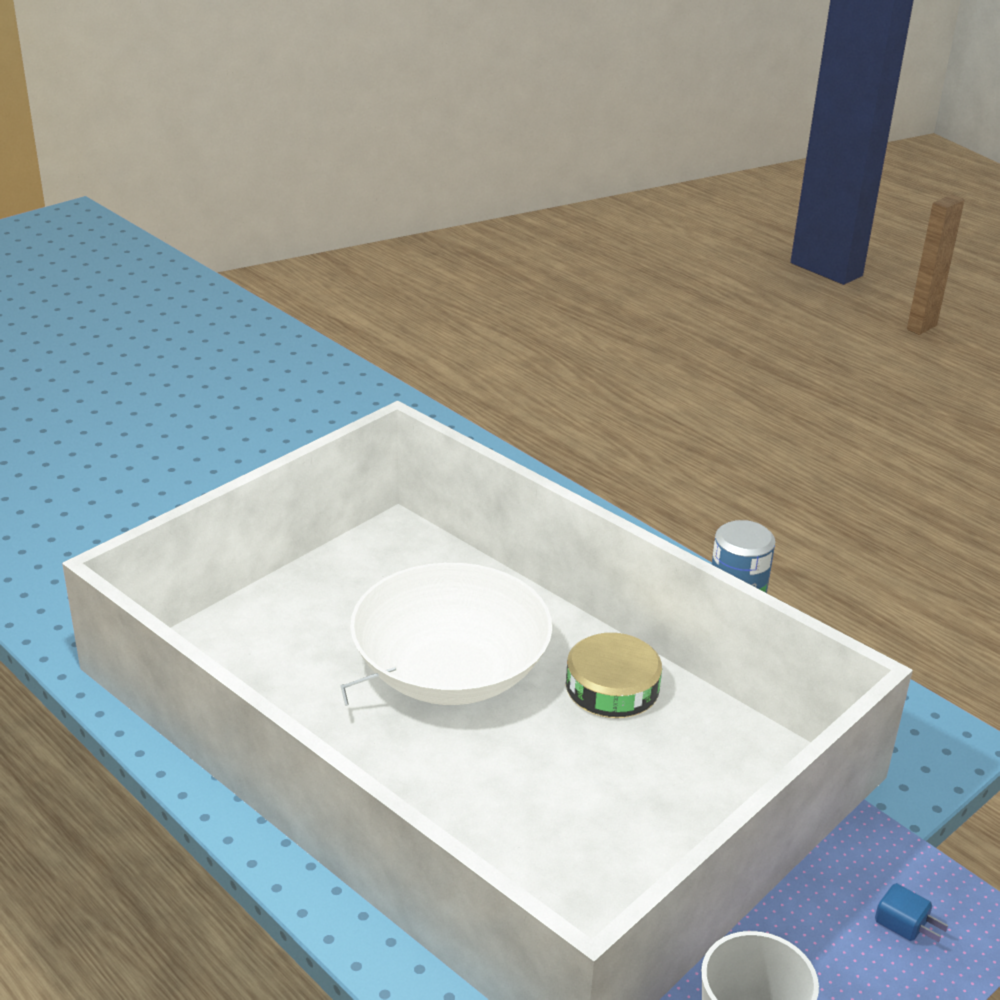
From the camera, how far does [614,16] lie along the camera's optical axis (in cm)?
359.5

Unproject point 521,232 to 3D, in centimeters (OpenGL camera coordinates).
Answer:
(5.4, 66.7, -365.7)

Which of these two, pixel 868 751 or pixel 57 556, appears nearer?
pixel 868 751

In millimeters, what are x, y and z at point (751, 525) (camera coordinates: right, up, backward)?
(227, -23, -1320)

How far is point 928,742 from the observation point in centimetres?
128.6

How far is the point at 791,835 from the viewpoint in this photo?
3.689 ft

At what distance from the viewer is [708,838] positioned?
3.362 ft

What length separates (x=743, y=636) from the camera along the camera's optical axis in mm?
1283

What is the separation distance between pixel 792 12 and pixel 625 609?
2.914 metres

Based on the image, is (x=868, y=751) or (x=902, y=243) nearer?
(x=868, y=751)

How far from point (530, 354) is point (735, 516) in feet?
2.275

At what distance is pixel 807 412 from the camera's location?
116.52 inches

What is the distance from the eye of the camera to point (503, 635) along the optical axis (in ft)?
4.478

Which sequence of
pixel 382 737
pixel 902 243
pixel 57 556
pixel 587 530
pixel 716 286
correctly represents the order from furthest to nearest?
pixel 902 243
pixel 716 286
pixel 57 556
pixel 587 530
pixel 382 737

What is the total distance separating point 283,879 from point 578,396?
194.5cm

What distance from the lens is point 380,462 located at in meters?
1.514

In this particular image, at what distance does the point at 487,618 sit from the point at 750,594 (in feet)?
0.847
